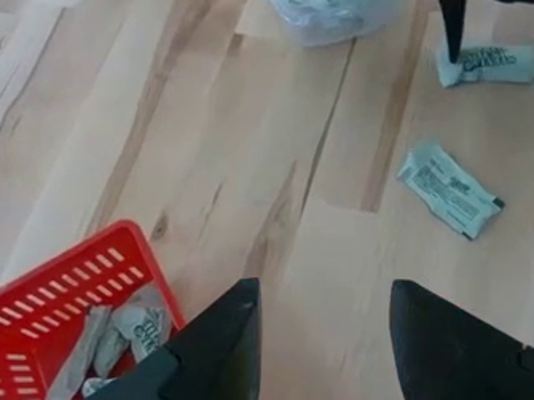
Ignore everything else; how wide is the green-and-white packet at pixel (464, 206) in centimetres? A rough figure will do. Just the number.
3
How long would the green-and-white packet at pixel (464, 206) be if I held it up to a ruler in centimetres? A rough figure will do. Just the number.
6
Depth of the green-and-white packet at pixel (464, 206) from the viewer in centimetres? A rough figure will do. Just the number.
30
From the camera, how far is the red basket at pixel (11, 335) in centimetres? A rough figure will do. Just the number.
29
